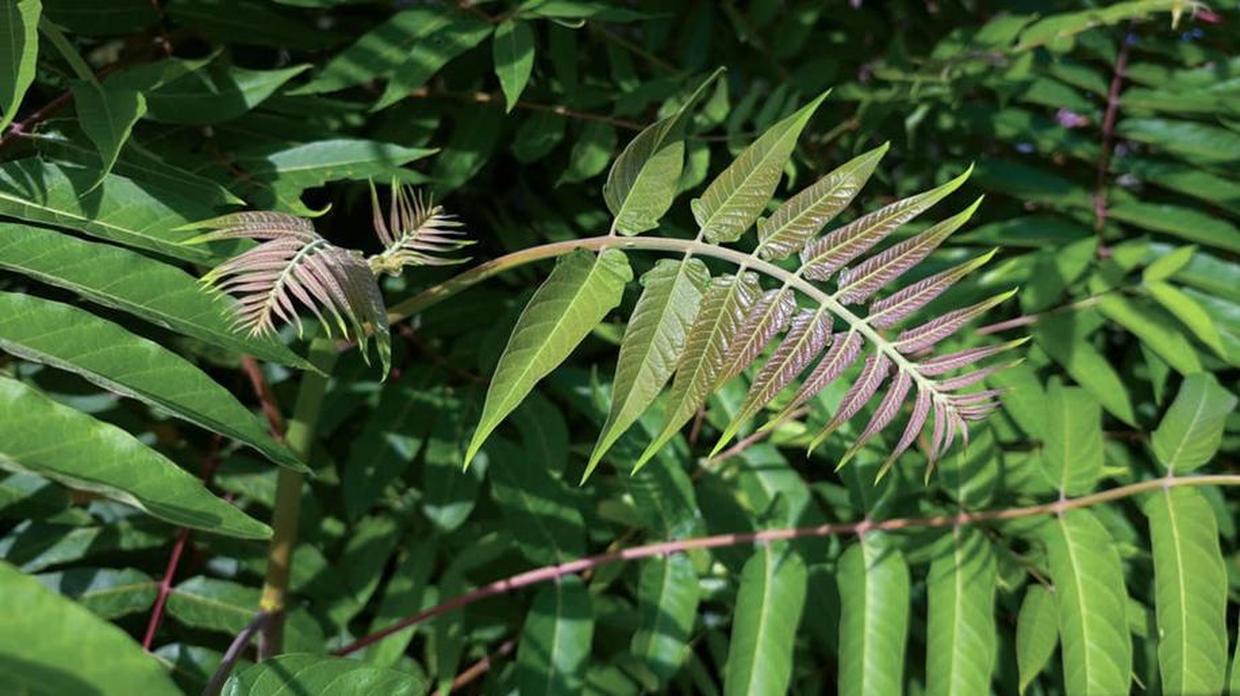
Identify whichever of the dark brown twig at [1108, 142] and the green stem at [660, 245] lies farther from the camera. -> the dark brown twig
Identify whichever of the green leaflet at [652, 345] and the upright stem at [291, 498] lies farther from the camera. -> the upright stem
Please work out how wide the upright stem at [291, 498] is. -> about 0.9cm
